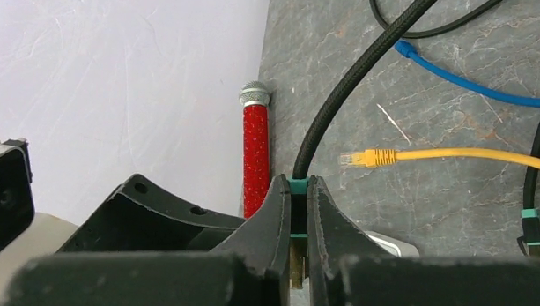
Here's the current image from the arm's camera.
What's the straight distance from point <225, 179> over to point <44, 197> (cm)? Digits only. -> 29.3
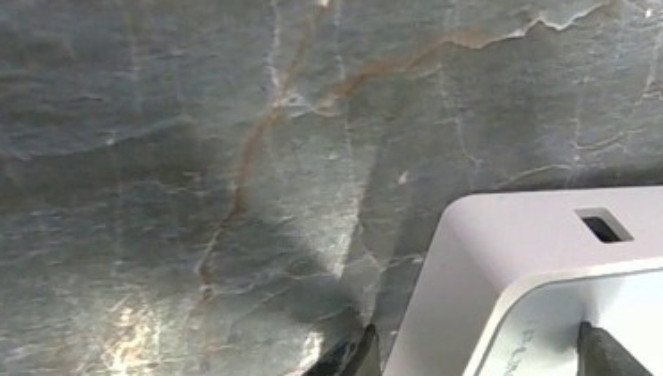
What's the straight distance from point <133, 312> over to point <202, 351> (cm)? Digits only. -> 1.7
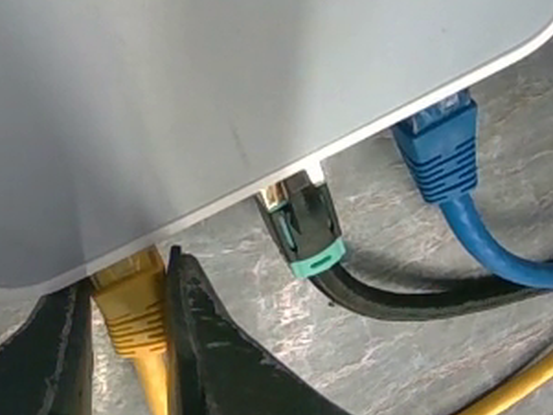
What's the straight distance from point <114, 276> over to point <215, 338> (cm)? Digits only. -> 3.3
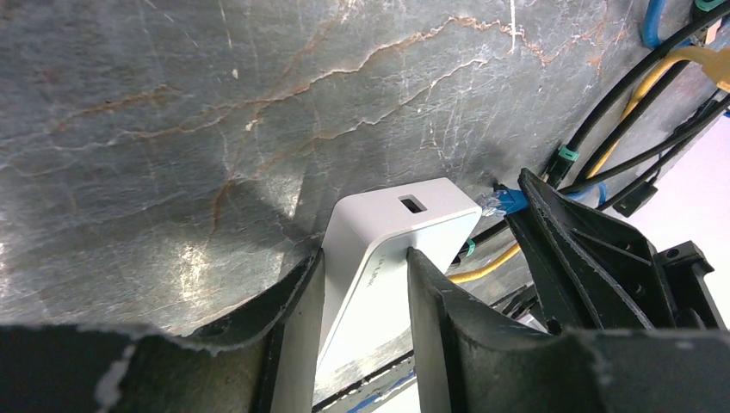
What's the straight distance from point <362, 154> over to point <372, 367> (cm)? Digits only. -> 25.7
